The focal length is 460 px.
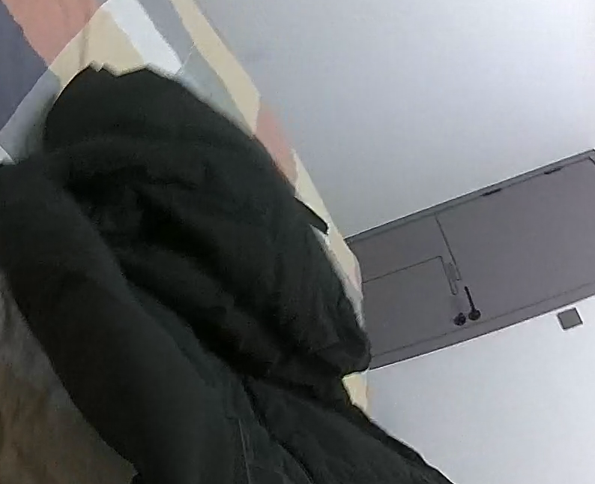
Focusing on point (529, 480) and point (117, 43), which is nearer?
point (117, 43)

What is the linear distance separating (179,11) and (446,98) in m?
1.563

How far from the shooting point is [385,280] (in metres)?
2.248

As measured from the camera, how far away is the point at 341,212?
2541 millimetres

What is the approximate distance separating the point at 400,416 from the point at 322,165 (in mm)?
1306

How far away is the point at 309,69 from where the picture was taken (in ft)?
6.840

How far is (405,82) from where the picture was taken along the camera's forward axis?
2100mm

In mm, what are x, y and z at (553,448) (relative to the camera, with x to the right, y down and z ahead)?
(901, 635, 1272)

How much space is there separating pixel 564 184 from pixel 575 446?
1419mm

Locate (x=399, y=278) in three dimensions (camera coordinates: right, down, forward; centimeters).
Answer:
(50.1, 16.7, 220.9)

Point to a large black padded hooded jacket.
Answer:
(186, 268)

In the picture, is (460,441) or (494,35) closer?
(460,441)

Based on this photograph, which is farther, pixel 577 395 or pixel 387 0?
pixel 387 0

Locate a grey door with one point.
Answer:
(516,253)

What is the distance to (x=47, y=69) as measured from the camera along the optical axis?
445 mm

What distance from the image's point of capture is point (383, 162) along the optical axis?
235.8 centimetres

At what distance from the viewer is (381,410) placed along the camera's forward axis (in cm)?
170.0

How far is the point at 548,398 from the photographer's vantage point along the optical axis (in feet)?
4.648

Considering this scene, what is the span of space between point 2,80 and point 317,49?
6.061 ft
